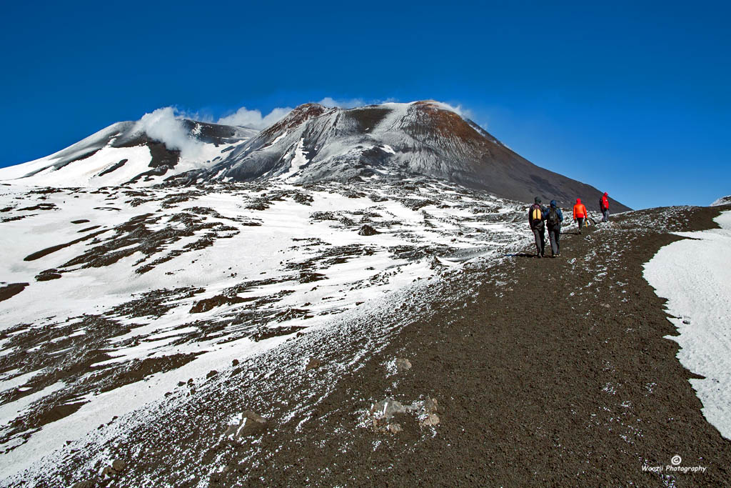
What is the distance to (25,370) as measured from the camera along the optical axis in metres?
21.9

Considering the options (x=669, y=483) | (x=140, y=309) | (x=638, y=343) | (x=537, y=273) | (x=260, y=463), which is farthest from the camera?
(x=140, y=309)

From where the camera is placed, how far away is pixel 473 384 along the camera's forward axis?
9.87 meters

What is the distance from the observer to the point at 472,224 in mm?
75062

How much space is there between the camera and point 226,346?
1877cm

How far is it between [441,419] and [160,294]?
3733 cm

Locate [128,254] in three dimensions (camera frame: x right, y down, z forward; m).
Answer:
(-32.10, 1.36, 53.91)

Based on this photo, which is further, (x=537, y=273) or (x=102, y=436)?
(x=537, y=273)

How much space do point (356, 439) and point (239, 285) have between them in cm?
3137

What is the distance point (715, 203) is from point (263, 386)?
1953 inches

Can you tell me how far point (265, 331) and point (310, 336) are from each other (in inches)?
175

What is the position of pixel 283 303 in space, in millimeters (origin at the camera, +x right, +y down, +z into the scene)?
(-5624, 4077, 27344)

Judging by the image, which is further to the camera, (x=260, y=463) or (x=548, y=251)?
(x=548, y=251)

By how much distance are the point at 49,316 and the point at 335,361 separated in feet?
113

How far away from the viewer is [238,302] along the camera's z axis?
30.0m

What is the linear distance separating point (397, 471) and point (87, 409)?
13.6 metres

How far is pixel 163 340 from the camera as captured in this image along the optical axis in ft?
74.8

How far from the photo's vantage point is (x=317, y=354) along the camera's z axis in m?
14.0

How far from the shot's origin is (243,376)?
45.1 feet

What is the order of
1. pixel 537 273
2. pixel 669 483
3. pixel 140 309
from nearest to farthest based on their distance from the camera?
pixel 669 483 < pixel 537 273 < pixel 140 309

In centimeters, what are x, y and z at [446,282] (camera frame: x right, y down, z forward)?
(397, 189, 1948)

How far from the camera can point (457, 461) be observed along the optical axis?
7.59 m
